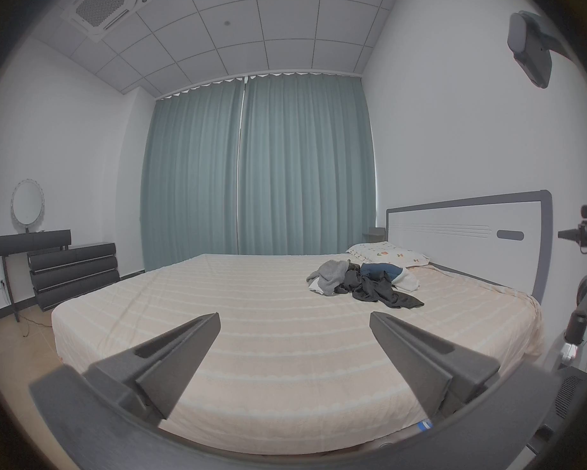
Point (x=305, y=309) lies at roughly 0.567 m from the camera.
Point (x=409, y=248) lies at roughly 1.232 m from the camera.
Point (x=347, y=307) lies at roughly 0.574 m from the camera.
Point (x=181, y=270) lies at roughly 1.005 m from the camera.
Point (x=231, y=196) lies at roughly 1.900 m from the camera.
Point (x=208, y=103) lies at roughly 1.811 m from the camera.
